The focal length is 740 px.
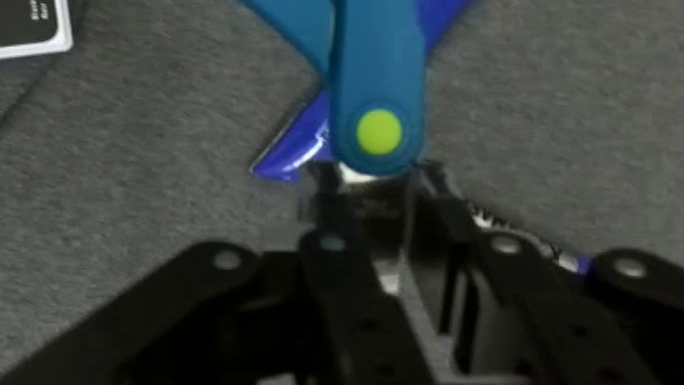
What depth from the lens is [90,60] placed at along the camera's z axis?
1.021ft

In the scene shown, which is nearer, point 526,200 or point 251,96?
point 251,96

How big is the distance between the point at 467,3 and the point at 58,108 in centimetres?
19.2

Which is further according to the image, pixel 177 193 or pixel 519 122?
pixel 519 122

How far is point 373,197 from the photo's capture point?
16.3cm

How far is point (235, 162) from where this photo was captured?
0.334 m

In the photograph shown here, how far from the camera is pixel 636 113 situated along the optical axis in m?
0.381

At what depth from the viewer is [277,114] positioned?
33.6 cm

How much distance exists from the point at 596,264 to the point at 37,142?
25.0cm

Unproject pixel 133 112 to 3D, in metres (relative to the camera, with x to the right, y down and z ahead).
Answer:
(-0.093, -0.035, 0.319)

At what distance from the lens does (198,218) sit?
0.333 m

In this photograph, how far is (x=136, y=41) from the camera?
31.6cm

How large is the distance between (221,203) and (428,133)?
4.03 inches

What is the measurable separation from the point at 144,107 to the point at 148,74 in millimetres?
15

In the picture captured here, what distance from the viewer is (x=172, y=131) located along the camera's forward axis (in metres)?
0.324

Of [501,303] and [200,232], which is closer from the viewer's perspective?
[501,303]

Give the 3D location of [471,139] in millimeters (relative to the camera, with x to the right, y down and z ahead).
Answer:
(61, -26, 359)
